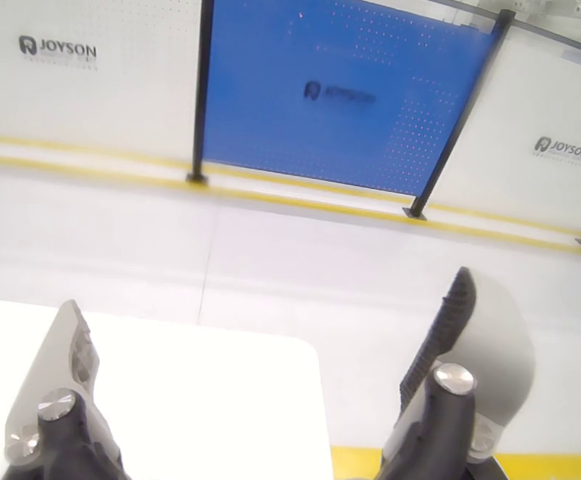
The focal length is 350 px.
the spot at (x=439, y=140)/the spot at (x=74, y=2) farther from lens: The spot at (x=439, y=140)
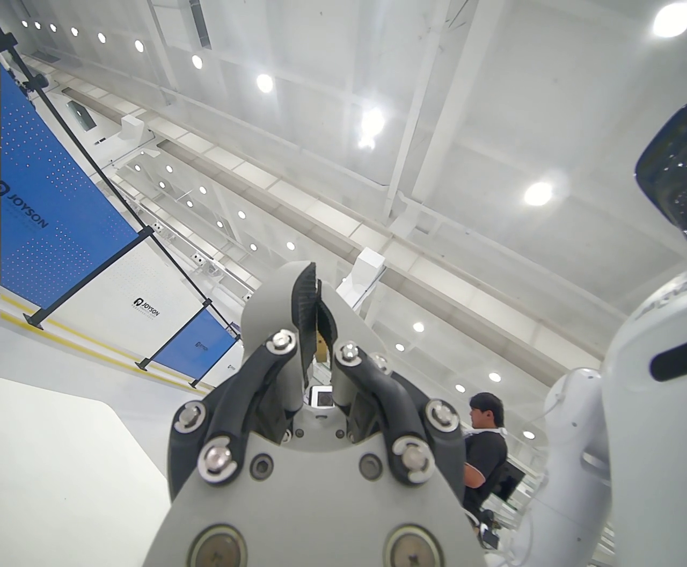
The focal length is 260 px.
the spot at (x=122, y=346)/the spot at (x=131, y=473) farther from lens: The spot at (x=122, y=346)
